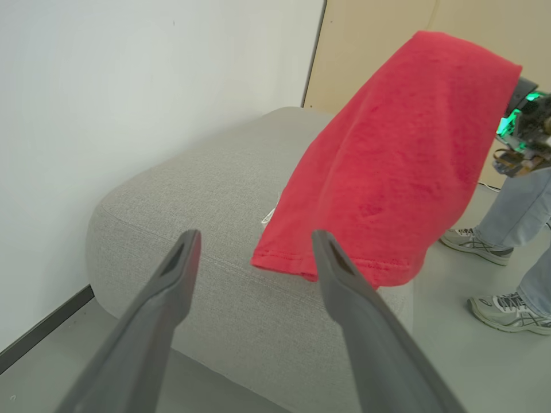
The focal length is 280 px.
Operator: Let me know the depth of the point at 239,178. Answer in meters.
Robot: 0.549 m
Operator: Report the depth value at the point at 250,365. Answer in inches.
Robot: 16.9 in
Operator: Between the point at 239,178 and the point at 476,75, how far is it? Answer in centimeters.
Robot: 41.5 cm
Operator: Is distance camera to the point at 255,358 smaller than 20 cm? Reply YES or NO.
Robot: NO
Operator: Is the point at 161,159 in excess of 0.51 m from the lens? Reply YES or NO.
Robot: YES
